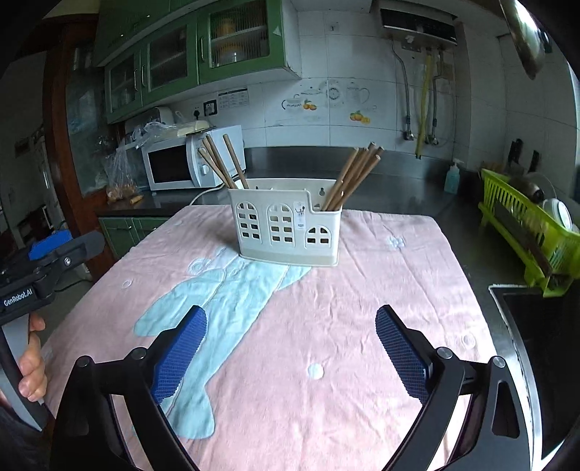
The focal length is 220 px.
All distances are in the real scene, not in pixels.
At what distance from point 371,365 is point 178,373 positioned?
235mm

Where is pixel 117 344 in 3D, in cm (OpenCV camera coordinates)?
(-27.7, 15.8, 25.4)

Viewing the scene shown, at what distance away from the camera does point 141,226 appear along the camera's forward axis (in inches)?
34.19

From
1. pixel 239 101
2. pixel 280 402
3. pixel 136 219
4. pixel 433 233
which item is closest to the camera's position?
pixel 280 402

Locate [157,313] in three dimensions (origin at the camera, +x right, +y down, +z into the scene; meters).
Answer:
(-0.223, 0.113, 0.318)

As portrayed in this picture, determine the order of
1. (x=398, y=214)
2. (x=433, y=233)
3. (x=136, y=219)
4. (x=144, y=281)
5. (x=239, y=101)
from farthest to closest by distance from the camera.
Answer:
(x=239, y=101)
(x=136, y=219)
(x=398, y=214)
(x=433, y=233)
(x=144, y=281)

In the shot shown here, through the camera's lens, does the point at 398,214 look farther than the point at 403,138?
No

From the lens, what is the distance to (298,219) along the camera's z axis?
14.25 inches

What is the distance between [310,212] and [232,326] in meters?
0.21

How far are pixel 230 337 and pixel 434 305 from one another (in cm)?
31.6

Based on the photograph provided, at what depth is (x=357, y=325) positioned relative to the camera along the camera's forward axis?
0.29 m

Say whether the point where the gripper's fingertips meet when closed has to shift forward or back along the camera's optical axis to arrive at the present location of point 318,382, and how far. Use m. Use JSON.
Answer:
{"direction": "forward", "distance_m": 0.096}

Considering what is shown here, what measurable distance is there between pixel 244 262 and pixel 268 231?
8.8 cm

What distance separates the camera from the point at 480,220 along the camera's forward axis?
1.868 ft

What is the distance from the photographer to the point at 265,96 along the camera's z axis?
37.05 inches

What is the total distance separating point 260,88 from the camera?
3.016 feet

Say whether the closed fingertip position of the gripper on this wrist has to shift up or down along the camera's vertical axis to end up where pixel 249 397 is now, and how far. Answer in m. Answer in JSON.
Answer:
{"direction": "down", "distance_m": 0.137}

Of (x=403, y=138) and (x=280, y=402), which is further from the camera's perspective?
(x=403, y=138)

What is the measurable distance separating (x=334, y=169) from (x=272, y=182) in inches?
29.84

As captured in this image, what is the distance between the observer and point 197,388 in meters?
0.22

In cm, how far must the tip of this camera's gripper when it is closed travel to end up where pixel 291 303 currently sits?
21.0

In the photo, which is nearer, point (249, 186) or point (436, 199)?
point (249, 186)

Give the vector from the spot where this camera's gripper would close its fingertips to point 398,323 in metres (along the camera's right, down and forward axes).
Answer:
(0.049, -0.001, -0.040)

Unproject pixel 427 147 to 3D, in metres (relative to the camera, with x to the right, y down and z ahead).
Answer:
(0.685, -0.489, 0.870)

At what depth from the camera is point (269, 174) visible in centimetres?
103.8

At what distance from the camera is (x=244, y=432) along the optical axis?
0.569 ft

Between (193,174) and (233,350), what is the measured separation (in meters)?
0.80
